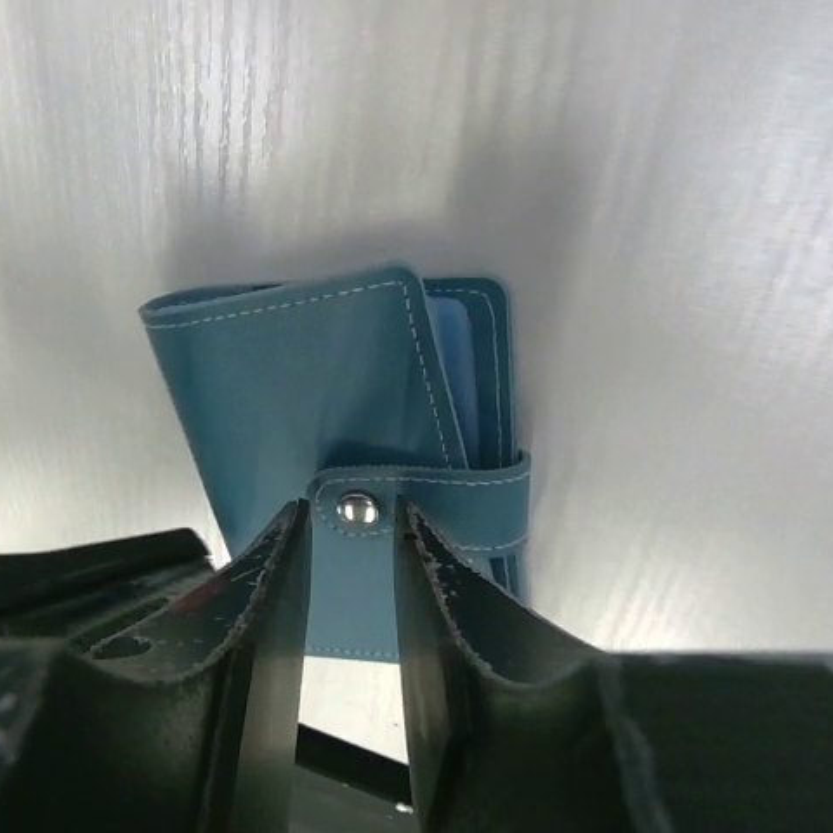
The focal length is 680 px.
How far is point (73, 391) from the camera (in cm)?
19.5
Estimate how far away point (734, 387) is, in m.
0.13
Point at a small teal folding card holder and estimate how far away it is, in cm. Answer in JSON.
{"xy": [344, 391], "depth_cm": 14.4}
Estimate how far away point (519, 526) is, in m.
0.15
